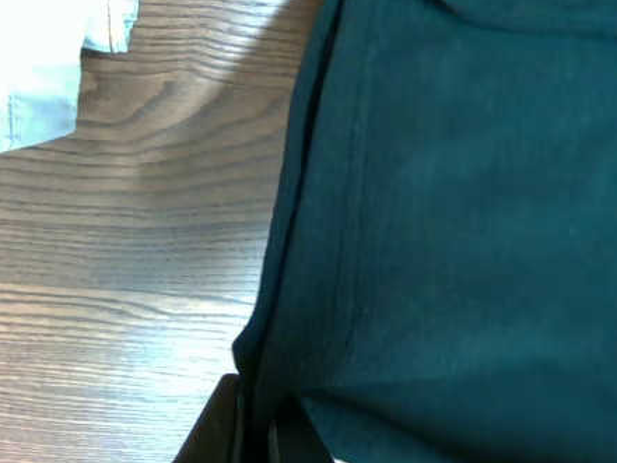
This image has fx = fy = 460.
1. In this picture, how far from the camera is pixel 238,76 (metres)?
0.233m
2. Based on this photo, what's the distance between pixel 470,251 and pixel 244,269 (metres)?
0.123m
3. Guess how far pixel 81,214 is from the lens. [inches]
9.6in
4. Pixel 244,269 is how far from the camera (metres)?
0.267m
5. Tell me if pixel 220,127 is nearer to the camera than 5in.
no
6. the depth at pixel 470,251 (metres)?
0.224m
